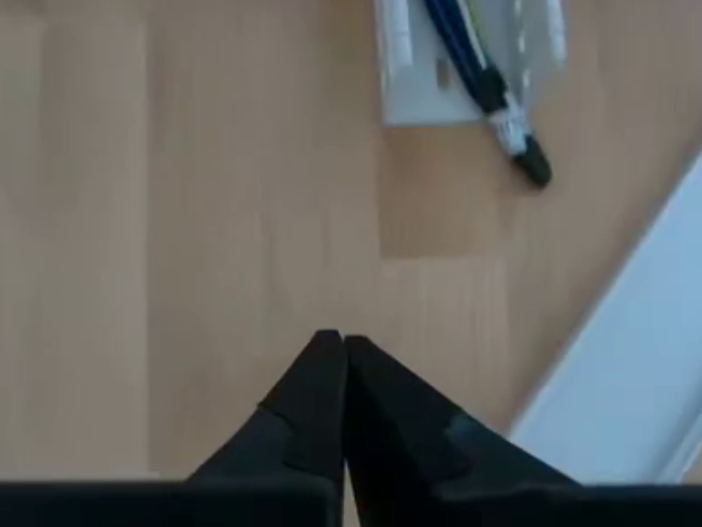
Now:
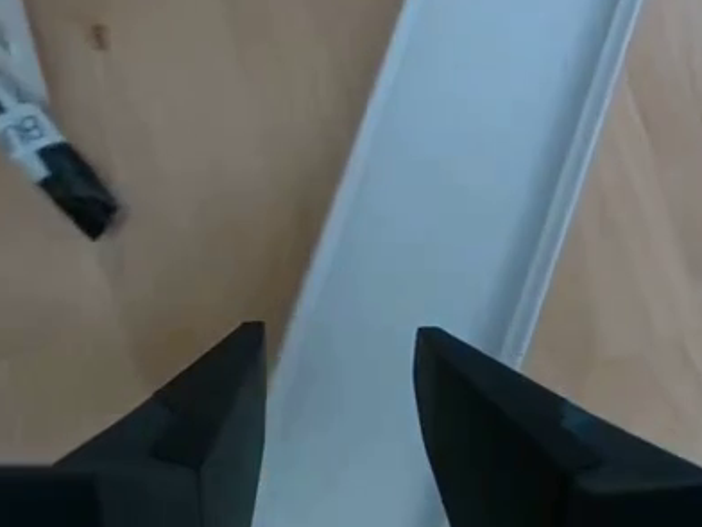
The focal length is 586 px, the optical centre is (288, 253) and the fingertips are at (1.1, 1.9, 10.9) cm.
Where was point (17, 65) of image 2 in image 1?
[525, 89]
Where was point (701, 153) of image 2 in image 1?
out of view
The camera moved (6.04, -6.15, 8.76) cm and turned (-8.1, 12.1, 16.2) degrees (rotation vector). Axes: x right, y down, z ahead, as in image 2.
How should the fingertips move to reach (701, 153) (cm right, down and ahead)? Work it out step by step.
Same point in image 1: out of view, so can't triangulate
Estimated depth ≈ 14.3 cm
Right of the camera = (x - centre x) × depth / focal length = (701 - 288) × 14.3 / 586 = 10.1 cm
Down from the camera = (y - centre y) × depth / focal length = (153 - 253) × 14.3 / 586 = -2.4 cm
Offset = (right, down, depth) - fingertips = (10.1, -2.4, 14.3) - (1.1, 1.9, 10.9) = (9.0, -4.3, 3.4) cm
Between the fingers? no
